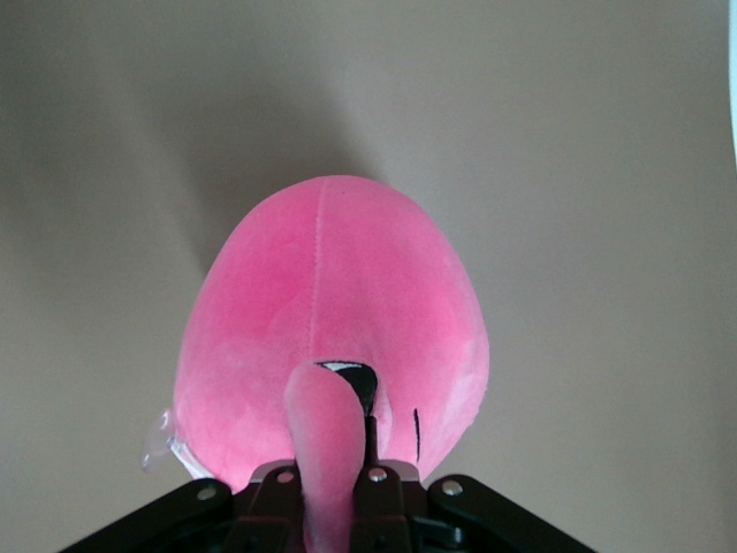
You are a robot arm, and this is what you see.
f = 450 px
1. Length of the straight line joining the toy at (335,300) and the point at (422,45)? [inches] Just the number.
10.4
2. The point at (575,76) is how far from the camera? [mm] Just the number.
364
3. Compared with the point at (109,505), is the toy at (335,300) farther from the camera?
no
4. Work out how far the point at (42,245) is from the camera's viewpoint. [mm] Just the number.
368
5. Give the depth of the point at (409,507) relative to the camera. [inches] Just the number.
4.3
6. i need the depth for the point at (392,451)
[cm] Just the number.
17.1
